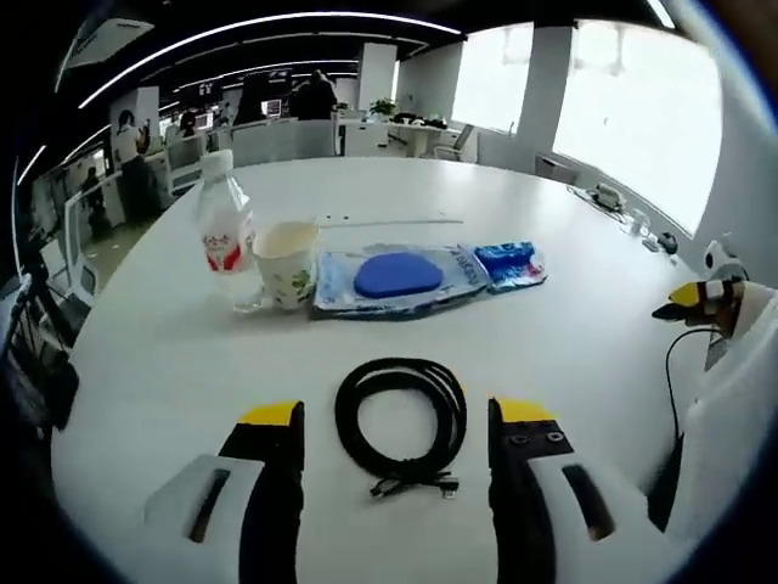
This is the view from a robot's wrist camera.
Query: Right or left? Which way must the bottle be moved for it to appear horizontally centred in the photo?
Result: right
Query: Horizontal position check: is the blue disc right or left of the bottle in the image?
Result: right
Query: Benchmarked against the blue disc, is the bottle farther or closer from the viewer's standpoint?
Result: closer
